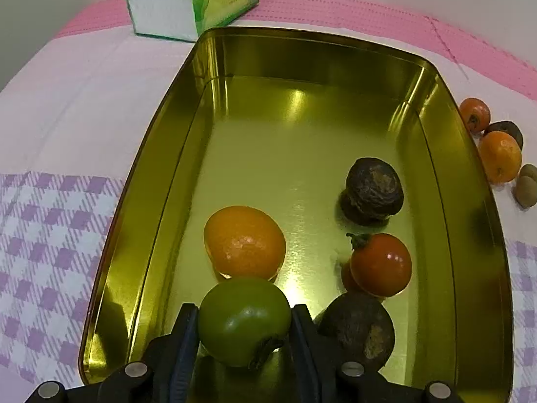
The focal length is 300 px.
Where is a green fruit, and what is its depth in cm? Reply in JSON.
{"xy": [245, 314], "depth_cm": 10.4}
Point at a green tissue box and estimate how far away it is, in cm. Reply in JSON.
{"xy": [186, 1], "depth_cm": 21.8}
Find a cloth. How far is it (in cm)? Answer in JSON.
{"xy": [9, 246], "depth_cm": 16.6}
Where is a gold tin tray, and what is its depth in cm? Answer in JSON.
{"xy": [264, 120], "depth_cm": 20.1}
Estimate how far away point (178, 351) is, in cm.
8.6
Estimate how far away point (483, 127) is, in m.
0.187
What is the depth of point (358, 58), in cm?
18.8
